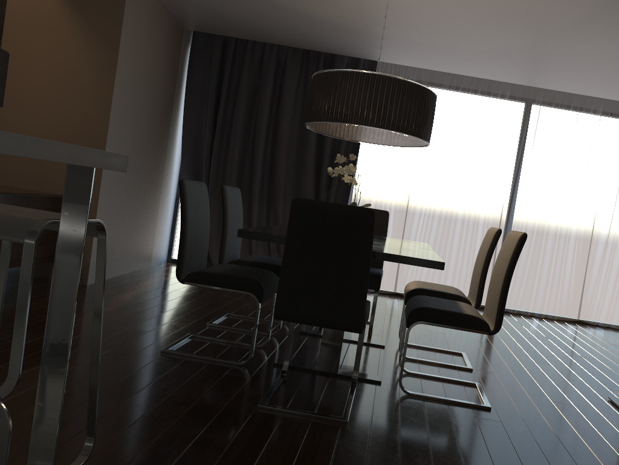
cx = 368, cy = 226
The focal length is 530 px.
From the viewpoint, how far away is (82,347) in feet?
9.24

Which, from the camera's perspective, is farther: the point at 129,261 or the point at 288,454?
the point at 129,261

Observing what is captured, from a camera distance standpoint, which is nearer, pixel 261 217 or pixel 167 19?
pixel 167 19

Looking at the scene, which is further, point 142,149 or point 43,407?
point 142,149

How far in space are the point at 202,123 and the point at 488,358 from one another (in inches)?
157

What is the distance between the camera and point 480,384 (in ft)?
10.5

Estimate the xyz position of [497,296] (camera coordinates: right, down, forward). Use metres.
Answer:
(0.70, 0.38, 2.90)

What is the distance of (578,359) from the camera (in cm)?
439

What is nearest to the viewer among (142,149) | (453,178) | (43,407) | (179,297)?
(43,407)

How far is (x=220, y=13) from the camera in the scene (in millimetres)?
4843

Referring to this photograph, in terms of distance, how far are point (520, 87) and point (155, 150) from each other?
4.05 meters

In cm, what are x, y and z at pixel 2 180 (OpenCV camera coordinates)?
(-295, -38, 429)

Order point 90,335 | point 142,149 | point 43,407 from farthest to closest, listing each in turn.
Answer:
point 142,149
point 90,335
point 43,407

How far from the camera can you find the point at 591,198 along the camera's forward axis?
6211mm

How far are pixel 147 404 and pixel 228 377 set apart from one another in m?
0.52

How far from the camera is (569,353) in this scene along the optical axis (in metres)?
4.56

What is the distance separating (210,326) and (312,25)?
110 inches

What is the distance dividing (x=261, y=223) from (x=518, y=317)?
10.1ft

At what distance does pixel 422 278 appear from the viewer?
6177 millimetres

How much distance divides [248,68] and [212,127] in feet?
2.46

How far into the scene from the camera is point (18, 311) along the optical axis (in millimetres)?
1373

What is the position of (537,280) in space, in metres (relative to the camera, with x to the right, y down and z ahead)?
(1.99, 0.62, 6.24)

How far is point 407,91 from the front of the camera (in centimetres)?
303
